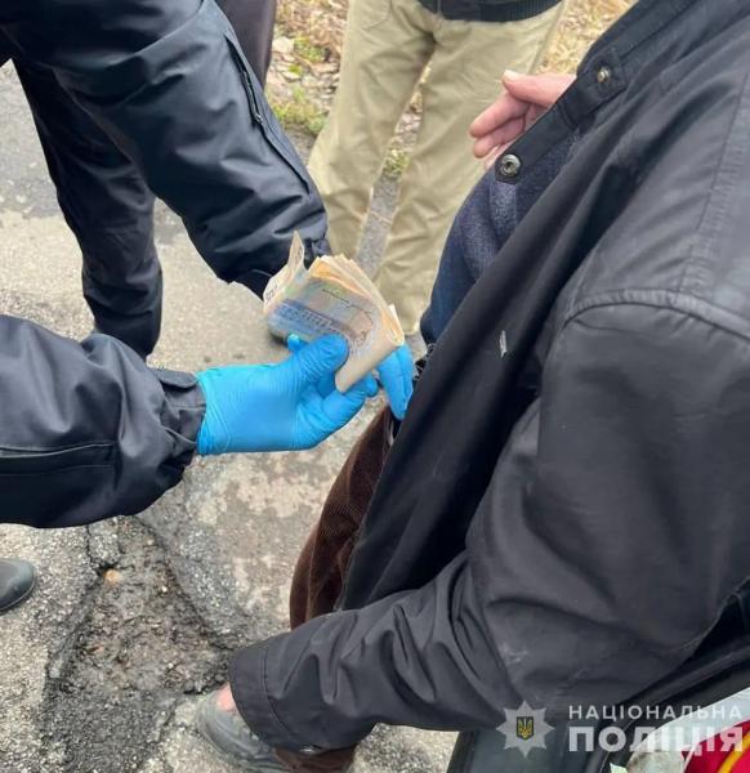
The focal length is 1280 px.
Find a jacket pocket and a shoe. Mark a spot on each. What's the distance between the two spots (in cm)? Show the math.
Jacket pocket: pixel (267, 116), depth ~ 150.3 cm
Shoe: pixel (255, 749), depth ~ 163.6 cm
Difference in the image plane ~ 78.0 cm
Depth difference = 163.6 - 150.3 = 13.3 cm
Distance = sqrt(difference in the image plane**2 + depth difference**2) = sqrt(78.0**2 + 13.3**2) = 79.1 cm
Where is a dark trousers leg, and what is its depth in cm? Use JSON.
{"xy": [101, 213], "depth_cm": 181.7}
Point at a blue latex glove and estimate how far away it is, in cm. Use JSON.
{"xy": [278, 401], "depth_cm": 148.8}
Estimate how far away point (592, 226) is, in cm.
105.8
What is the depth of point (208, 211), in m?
1.482
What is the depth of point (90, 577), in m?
1.767
